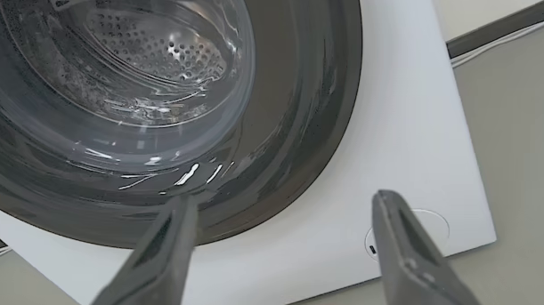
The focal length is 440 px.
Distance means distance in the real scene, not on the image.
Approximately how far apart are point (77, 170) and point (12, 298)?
0.932 m

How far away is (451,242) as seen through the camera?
618 mm

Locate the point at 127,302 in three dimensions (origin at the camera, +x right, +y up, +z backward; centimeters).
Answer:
(-2.5, -2.6, -7.6)

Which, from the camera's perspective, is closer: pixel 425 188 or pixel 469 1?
pixel 425 188

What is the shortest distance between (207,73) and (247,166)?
0.384ft

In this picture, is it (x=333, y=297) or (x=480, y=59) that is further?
(x=480, y=59)

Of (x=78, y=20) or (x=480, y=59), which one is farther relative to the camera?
(x=480, y=59)

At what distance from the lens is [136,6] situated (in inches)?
18.99

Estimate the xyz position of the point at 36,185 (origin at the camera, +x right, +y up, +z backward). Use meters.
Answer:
(-0.289, -0.041, -0.538)

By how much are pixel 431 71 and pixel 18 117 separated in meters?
0.473

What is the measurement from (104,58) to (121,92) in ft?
0.146

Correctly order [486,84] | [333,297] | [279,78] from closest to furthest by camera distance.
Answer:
1. [279,78]
2. [333,297]
3. [486,84]

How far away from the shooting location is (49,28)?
49.8 cm

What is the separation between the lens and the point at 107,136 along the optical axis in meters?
0.552

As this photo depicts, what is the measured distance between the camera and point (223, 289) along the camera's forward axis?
2.246 feet

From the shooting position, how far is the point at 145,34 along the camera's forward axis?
50.0cm

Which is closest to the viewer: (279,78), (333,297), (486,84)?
(279,78)

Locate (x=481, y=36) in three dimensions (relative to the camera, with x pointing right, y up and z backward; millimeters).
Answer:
(503, 280, -1053)

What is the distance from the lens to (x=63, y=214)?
55.4 centimetres

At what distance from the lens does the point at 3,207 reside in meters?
0.542

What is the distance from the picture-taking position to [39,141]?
20.98 inches

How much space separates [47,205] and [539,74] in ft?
3.120

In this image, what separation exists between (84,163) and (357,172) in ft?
1.119
